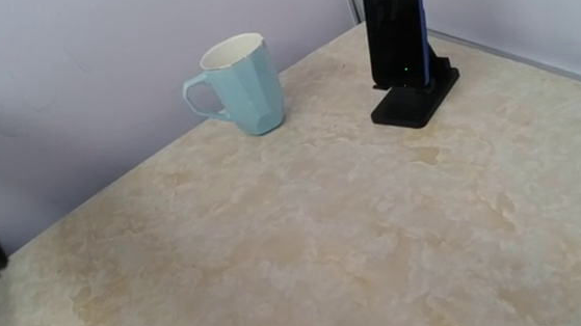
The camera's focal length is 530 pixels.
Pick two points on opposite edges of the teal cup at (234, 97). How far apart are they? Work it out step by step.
True size ≈ 12.1 cm
Opposite edges: (215, 46), (249, 134)
Apparent size = √((249 − 215)² + (134 − 46)²) = 94 px
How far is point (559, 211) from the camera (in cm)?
43.4
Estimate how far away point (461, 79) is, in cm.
62.6
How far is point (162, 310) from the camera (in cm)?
49.8
